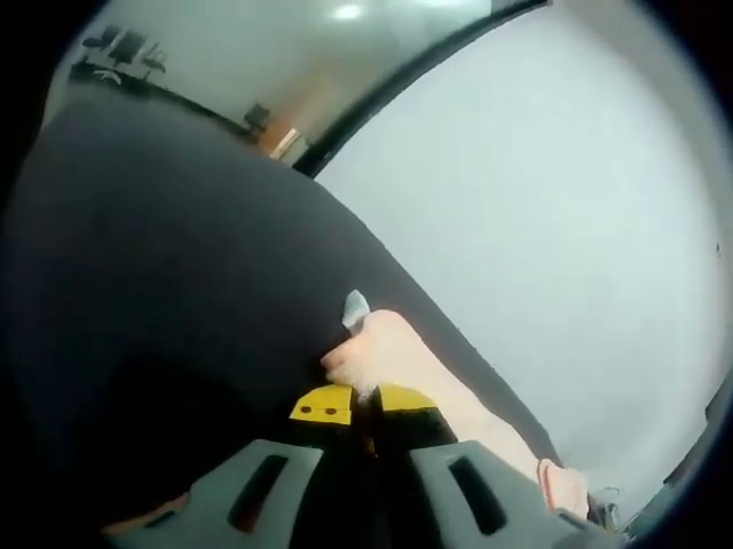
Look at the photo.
- line length the spot at pixel (451, 230) to the towel located at (395, 355): 0.55 m
- the spot at pixel (335, 427) camera distance: 0.07 m
- camera depth of the towel located at (395, 355): 0.14 m
- the spot at pixel (479, 197) distance from lens: 0.59 m
- depth of the spot at pixel (451, 230): 0.62 m
